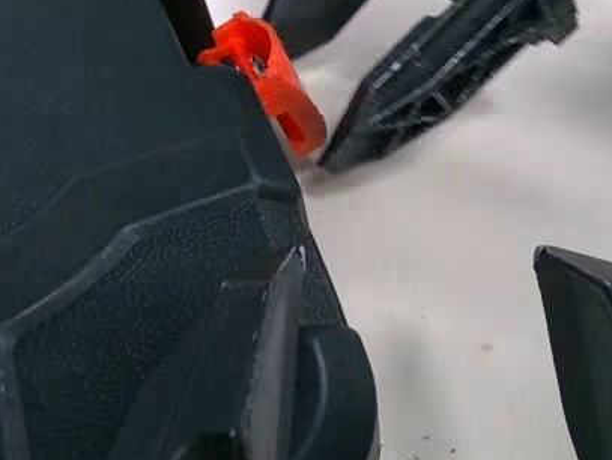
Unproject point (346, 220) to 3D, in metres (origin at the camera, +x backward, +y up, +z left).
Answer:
(-0.183, 0.003, -0.013)

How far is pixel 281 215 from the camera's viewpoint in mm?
124

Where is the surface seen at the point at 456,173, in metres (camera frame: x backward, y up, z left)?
(-0.194, 0.019, -0.050)

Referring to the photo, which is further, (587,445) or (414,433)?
(414,433)

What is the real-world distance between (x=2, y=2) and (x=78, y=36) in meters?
0.023

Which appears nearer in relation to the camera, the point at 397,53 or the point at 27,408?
the point at 27,408

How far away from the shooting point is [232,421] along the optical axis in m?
0.063

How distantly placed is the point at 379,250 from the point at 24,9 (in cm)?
11.0

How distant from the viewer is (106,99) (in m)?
0.129

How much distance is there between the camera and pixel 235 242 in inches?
4.66

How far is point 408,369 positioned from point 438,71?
80 mm

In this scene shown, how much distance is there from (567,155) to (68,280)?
0.165 metres

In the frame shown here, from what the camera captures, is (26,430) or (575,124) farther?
(575,124)

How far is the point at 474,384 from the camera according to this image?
15.3 cm

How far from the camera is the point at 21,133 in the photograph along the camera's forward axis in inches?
4.84

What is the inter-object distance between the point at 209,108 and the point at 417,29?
0.065 meters

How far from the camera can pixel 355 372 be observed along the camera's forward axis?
106 mm

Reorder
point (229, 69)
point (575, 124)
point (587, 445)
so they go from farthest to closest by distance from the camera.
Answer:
point (575, 124) → point (229, 69) → point (587, 445)

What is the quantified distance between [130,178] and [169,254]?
17 millimetres

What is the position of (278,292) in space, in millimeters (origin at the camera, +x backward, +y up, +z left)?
(-89, -9, 4)

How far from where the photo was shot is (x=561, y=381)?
8.9 cm

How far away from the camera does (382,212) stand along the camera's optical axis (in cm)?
18.5

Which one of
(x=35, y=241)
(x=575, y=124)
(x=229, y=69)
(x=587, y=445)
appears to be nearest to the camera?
(x=587, y=445)
